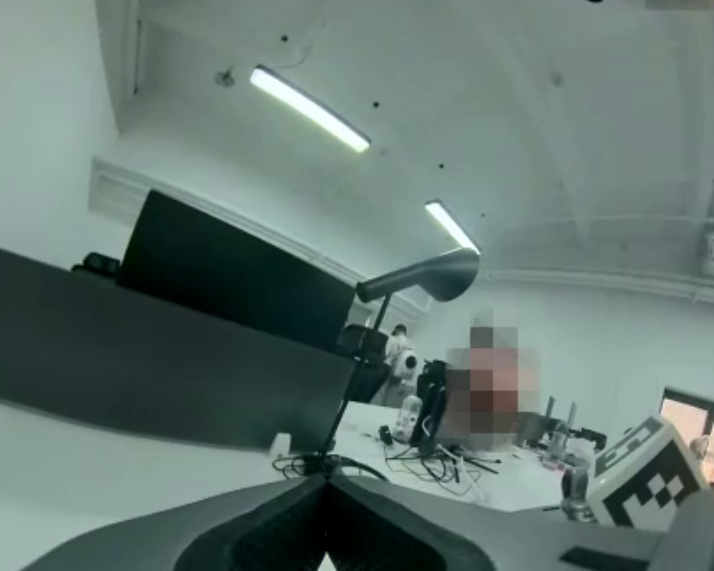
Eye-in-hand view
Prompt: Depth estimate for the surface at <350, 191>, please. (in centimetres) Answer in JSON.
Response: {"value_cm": 410.1}

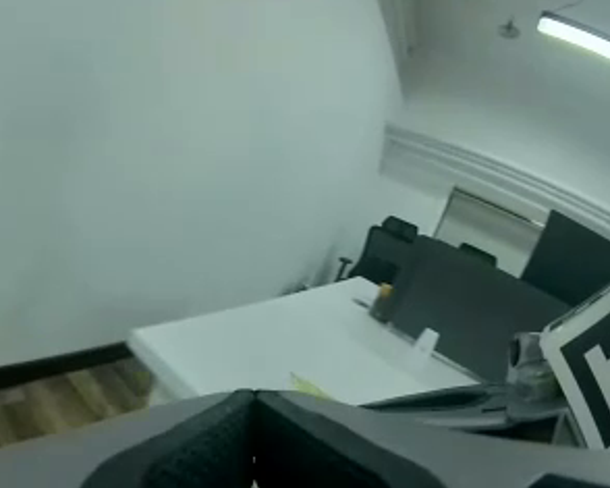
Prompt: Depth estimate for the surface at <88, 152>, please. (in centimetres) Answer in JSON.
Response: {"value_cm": 76.7}

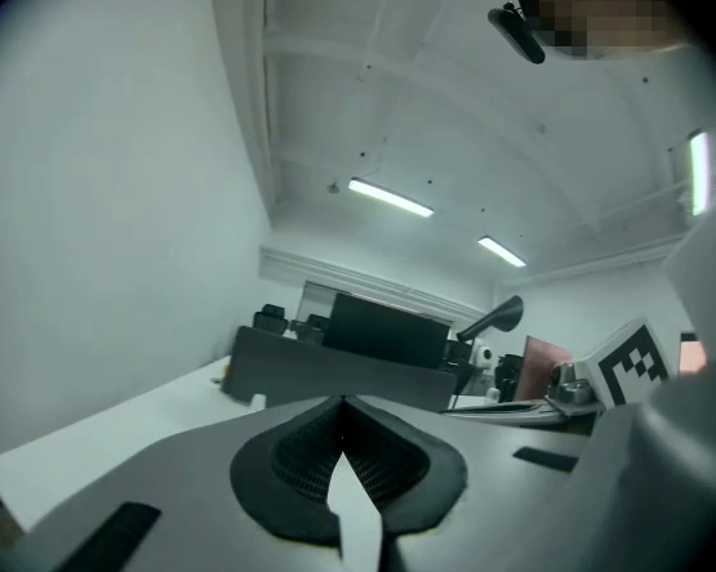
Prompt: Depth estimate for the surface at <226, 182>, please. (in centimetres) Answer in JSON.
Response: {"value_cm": 153.9}

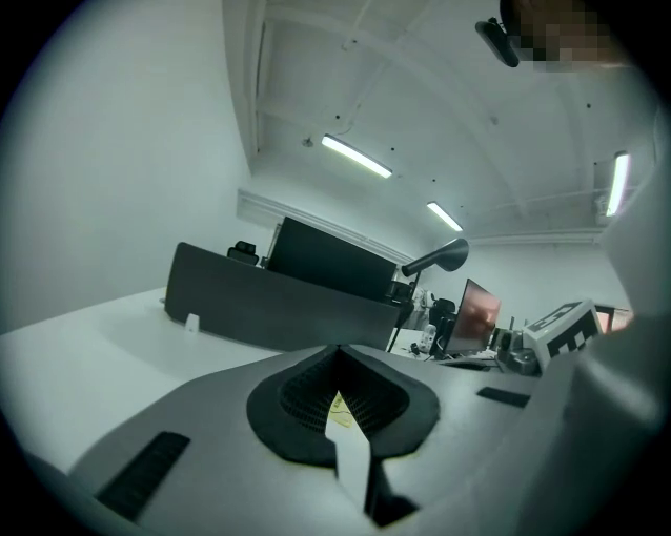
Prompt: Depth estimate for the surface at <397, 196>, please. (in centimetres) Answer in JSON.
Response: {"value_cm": 357.1}

